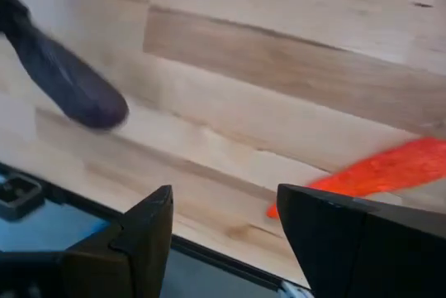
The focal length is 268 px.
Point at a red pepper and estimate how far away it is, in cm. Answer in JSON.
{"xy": [378, 175], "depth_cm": 20.4}
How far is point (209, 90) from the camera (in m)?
0.237
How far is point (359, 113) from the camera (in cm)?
21.0
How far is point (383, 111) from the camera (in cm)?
20.6
